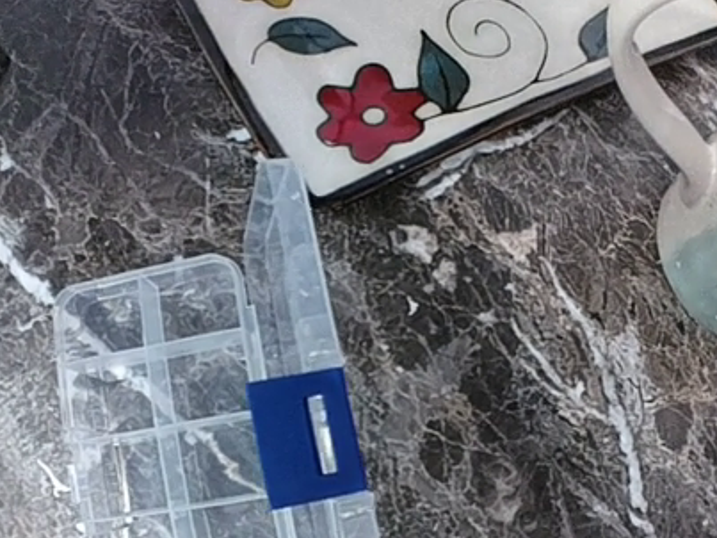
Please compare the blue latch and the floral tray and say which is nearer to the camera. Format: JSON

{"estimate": "blue latch"}

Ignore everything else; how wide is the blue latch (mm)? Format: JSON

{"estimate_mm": 19}

